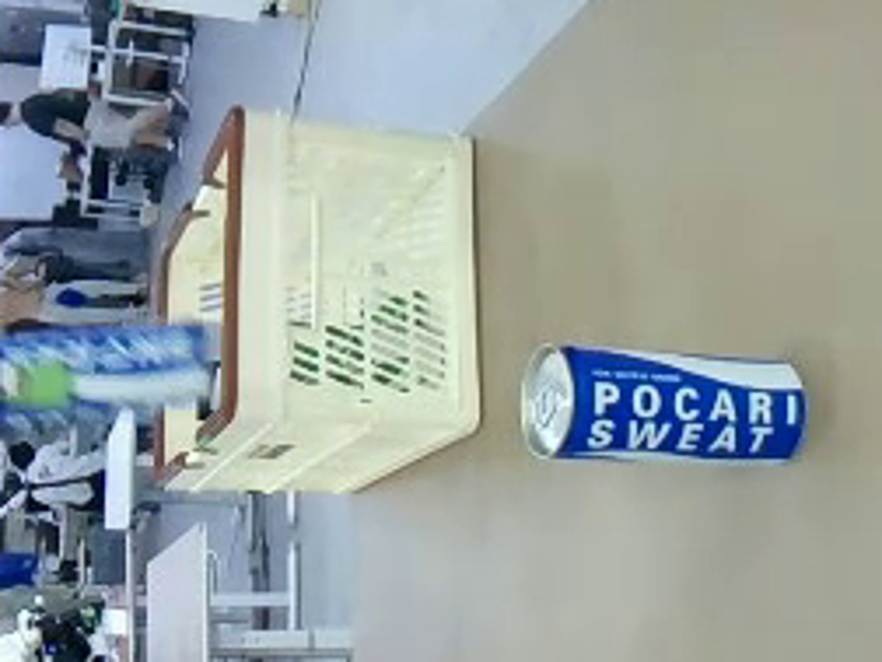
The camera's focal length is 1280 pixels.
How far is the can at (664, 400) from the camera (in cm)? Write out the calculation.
Physical size ≈ 4.9 cm
Opposite edges: (664, 355), (664, 460)
Size in the image = 460 − 355 = 105 px
Distance from the camera = focal length × physical size ÷ size in the image = 1280 × 4.9 ÷ 105 = 59.7 cm
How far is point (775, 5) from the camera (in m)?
0.66
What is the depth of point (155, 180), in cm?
517.7
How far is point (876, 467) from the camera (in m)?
0.59
